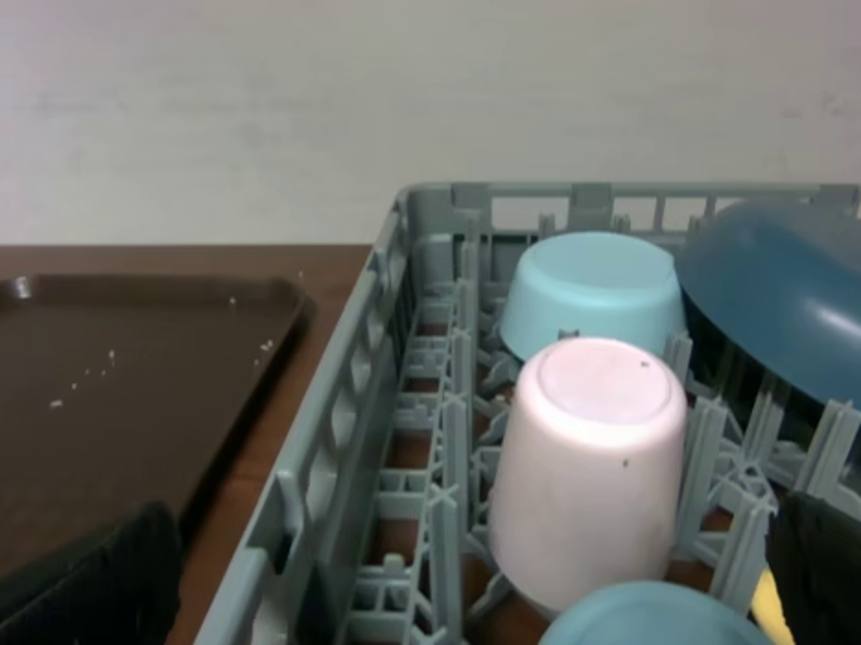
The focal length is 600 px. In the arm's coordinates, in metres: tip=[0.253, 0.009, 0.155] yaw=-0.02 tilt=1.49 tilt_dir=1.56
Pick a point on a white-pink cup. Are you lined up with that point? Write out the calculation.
White-pink cup: at (589, 470)
Where the gripper would land if it went straight down: below the image
Offset right in the image ~ 0.036 m
Offset up in the image ~ 0.076 m
Image right, in the arm's axes = (cos(yaw), sin(yaw)) = (cos(-0.02), sin(-0.02)) = (1.000, -0.020)
Image up, in the arm's axes = (-sin(yaw), cos(yaw)) = (0.020, 1.000)
Move = offset right * image right + offset up * image up = 0.036 * (1.000, -0.020) + 0.076 * (0.020, 1.000) = (0.038, 0.075) m
Goal = tip + move = (0.253, 0.009) + (0.038, 0.075) = (0.291, 0.084) m
Distance to move = sqrt(0.038**2 + 0.075**2) = 0.084 m
Lined up (within 0.02 m)? 0.084 >= 0.02, so no
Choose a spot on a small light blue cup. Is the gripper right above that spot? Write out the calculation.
Small light blue cup: at (592, 288)
Where the gripper would land if it went straight down: below the image
Offset right in the image ~ 0.064 m
Offset up in the image ~ 0.227 m
Image right, in the arm's axes = (cos(yaw), sin(yaw)) = (cos(-0.02), sin(-0.02)) = (1.000, -0.020)
Image up, in the arm's axes = (-sin(yaw), cos(yaw)) = (0.020, 1.000)
Move = offset right * image right + offset up * image up = 0.064 * (1.000, -0.020) + 0.227 * (0.020, 1.000) = (0.069, 0.226) m
Goal = tip + move = (0.253, 0.009) + (0.069, 0.226) = (0.322, 0.235) m
Distance to move = sqrt(0.069**2 + 0.226**2) = 0.236 m
Lined up (within 0.02 m)? 0.236 >= 0.02, so no
